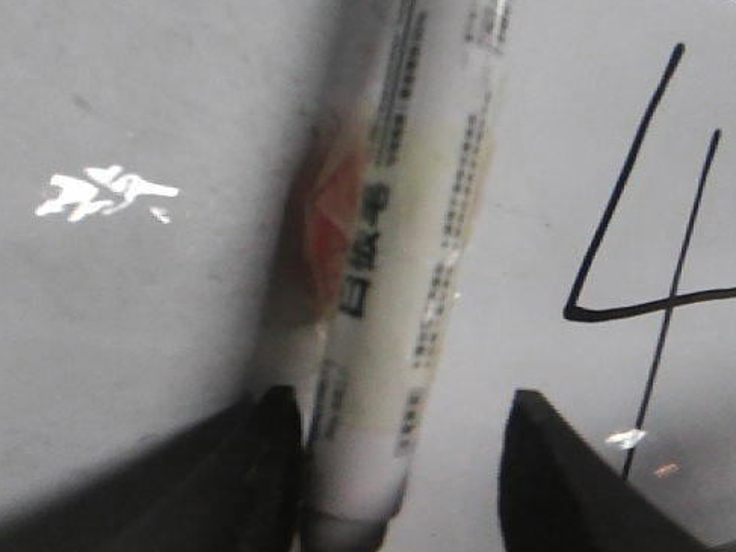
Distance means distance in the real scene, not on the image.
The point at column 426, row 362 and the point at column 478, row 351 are 2 inches apart.
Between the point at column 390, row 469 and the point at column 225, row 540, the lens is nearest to the point at column 225, row 540.
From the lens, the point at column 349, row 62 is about 4 inches away.
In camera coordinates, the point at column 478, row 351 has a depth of 6 inches.
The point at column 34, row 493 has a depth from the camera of 4 inches.
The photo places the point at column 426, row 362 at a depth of 4 inches.
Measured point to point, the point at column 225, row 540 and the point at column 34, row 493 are 2 inches apart.
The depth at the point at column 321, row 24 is 4 inches.
